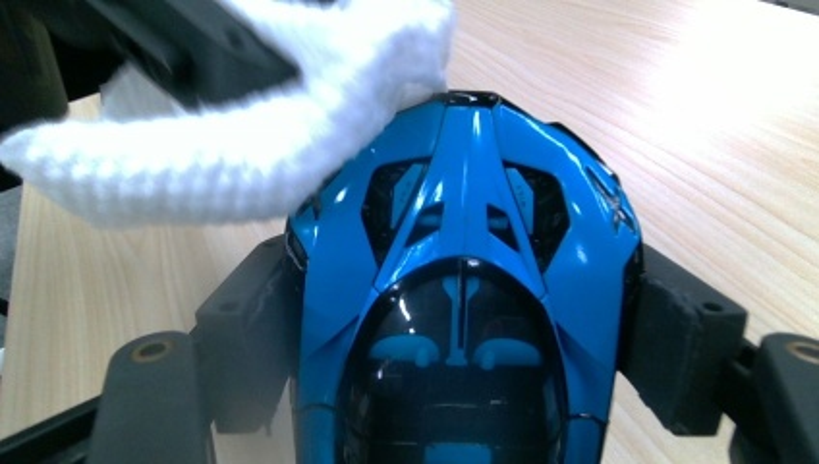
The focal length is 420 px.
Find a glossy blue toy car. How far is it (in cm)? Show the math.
Location: (464, 238)
Opposite edges: (304, 277), (634, 277)
Size in the image = 634 - 304 = 330 px
Physical size: about 5.7 cm
Distance = focal length * physical size / size in the image = 420 * 5.7 / 330 = 7.3 cm
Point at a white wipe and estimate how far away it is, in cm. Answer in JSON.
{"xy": [228, 163], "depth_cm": 7.1}
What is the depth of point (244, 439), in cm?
17.2
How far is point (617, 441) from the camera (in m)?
0.156
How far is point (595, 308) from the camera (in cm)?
7.1
